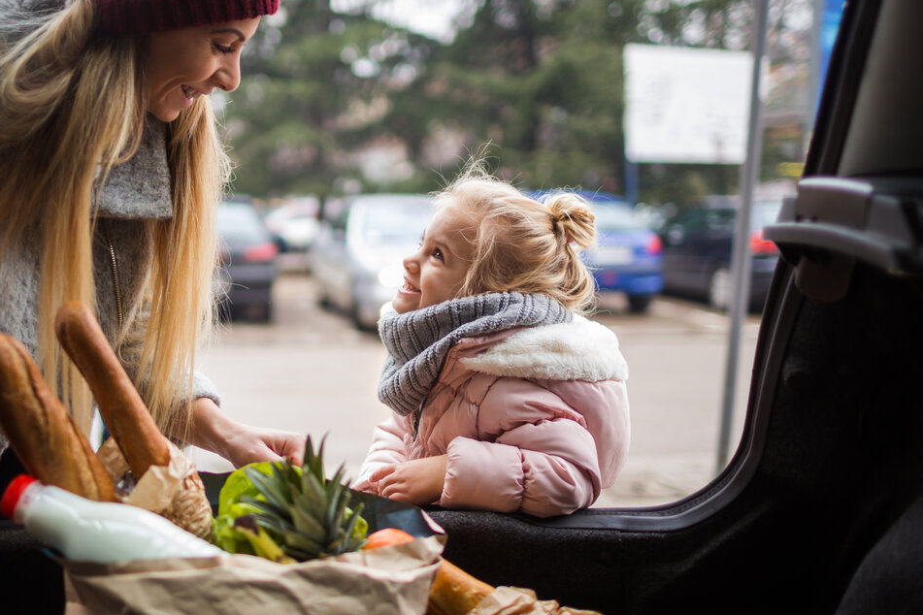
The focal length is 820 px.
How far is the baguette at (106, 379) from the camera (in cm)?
88.9
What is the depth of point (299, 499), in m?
0.871
